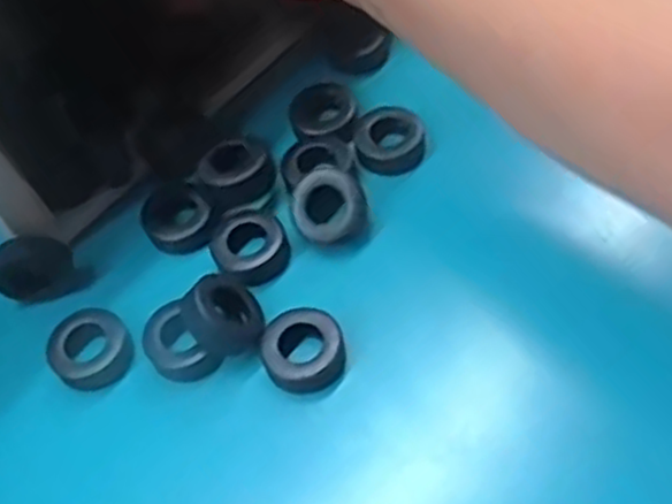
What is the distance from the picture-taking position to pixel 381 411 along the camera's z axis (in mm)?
370

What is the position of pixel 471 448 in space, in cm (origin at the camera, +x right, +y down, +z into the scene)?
(5.6, 8.1, 35.4)

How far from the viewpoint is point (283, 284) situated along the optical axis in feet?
1.36

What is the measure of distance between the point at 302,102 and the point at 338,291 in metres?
0.12

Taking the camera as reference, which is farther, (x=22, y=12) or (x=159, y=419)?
(x=22, y=12)

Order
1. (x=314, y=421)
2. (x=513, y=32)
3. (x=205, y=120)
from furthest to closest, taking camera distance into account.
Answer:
(x=205, y=120) > (x=314, y=421) > (x=513, y=32)

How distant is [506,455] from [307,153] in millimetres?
188

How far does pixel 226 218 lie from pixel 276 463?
132mm

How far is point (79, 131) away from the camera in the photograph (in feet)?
1.51

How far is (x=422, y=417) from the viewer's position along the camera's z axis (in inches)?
14.34

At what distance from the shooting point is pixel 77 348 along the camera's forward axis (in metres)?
0.40

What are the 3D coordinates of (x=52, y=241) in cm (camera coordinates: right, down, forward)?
(-14.1, -0.5, 42.5)

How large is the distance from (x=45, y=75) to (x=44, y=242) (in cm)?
9.5

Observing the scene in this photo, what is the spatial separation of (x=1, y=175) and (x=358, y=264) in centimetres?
17.3

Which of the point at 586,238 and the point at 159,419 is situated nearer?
the point at 159,419

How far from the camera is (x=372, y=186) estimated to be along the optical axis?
0.44 metres

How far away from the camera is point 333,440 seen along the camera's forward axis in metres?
0.37

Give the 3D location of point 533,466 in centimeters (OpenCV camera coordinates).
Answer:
(8.1, 8.8, 34.8)

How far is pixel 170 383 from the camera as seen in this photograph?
397 millimetres

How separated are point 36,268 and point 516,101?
9.70 inches

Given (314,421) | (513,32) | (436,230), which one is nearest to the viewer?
(513,32)

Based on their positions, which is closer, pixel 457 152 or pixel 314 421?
pixel 314 421

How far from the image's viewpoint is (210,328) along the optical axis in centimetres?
38.3
